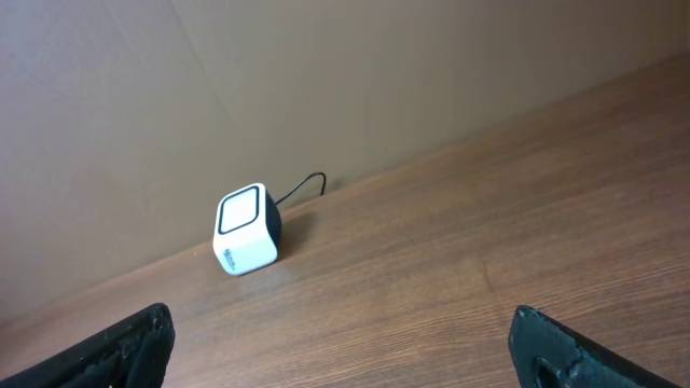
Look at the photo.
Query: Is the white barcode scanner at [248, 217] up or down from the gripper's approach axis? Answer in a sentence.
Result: In the tool frame, pointing straight at the white barcode scanner at [248, 217] requires the gripper to move down.
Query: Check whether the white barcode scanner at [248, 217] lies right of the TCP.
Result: no
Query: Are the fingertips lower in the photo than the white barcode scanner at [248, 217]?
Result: Yes.
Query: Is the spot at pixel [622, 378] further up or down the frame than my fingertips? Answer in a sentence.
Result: In the frame, the spot at pixel [622, 378] appears further down.
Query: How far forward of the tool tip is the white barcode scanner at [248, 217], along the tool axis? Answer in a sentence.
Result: The approach depth from the fingertips to the white barcode scanner at [248, 217] is about 38.5cm.
